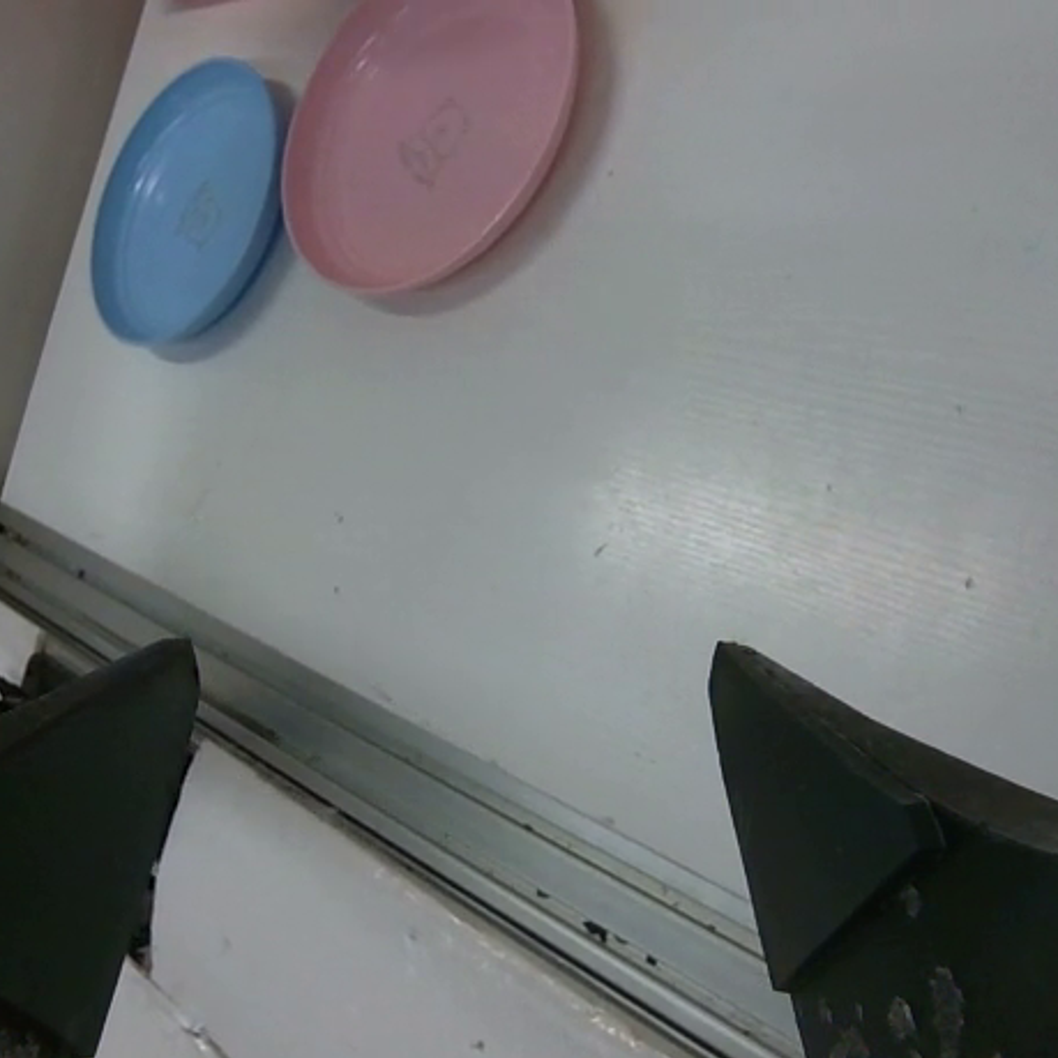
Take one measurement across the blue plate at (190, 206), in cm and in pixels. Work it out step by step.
True size ≈ 19.3 cm
Opposite edges: (159, 343), (222, 60)
Apparent size = √((222 - 159)² + (343 - 60)²) = 290 px
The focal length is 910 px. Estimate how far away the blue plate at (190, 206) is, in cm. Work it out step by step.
Distance = focal length · true size / apparent size = 910 · 19.3 / 290 = 60.6 cm
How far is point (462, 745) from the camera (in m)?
0.42
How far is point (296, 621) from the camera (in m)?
0.50
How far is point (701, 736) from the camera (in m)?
0.35
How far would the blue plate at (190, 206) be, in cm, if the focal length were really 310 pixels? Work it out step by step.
Distance = focal length · true size / apparent size = 310 · 19.3 / 290 = 20.6 cm
